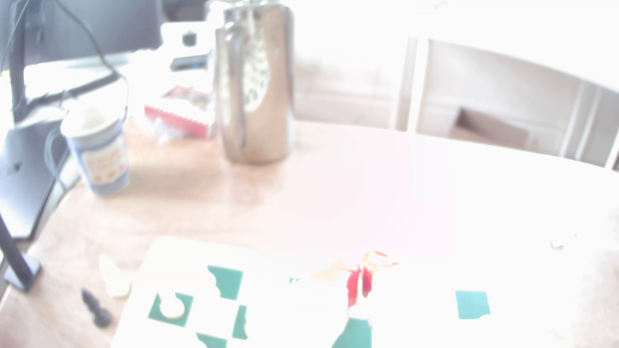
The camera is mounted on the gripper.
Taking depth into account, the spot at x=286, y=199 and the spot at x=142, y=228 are 16 cm apart.
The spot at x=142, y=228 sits 37 cm from the camera.
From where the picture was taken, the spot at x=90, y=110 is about 40 cm away.
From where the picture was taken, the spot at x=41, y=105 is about 60 cm away.
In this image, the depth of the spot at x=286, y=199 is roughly 43 cm.
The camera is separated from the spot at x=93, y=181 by 39 cm.
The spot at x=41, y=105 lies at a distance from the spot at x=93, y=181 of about 41 cm.
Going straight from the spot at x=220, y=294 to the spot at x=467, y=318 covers 22 cm.
